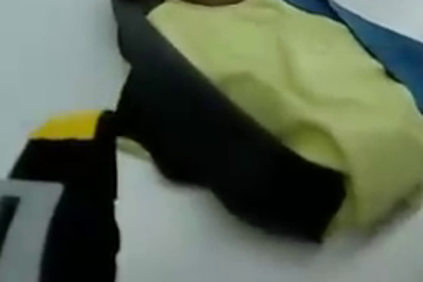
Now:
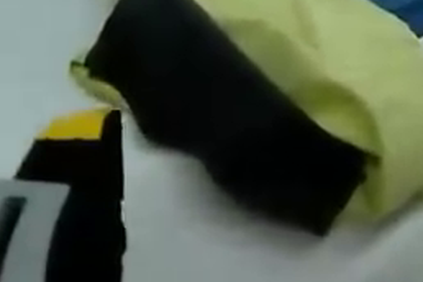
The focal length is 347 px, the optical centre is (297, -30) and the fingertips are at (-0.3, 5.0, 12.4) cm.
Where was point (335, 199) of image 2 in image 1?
[324, 212]
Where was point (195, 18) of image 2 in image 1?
[192, 79]
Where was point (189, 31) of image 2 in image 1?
[187, 90]
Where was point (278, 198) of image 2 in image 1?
[276, 215]
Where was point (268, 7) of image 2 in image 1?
[255, 58]
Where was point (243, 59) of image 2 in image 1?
[236, 110]
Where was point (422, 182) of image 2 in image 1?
[404, 191]
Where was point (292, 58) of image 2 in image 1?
[279, 103]
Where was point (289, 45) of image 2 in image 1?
[275, 91]
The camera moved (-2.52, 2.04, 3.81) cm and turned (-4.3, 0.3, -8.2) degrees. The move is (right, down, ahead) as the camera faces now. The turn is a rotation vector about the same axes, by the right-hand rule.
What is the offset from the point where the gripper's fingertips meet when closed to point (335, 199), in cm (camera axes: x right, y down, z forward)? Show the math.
Same point in image 1: (324, 212)
Lens distortion: too large to triangulate
Depth by eye ≈ 14.7 cm
Right of the camera ≈ 1.9 cm
Down from the camera ≈ 11.6 cm
Offset = (right, down, depth) − fingertips = (1.9, 11.6, 14.7) − (-0.3, 5.0, 12.4) = (2.2, 6.6, 2.3) cm
Between the fingers? no
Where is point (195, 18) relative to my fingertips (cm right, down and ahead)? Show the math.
Same point in image 1: (192, 79)
Lens distortion: too large to triangulate
Depth by eye ≈ 19.0 cm
Right of the camera ≈ -5.8 cm
Down from the camera ≈ 2.8 cm
Offset = (right, down, depth) − fingertips = (-5.8, 2.8, 19.0) − (-0.3, 5.0, 12.4) = (-5.5, -2.2, 6.6) cm
Between the fingers? no
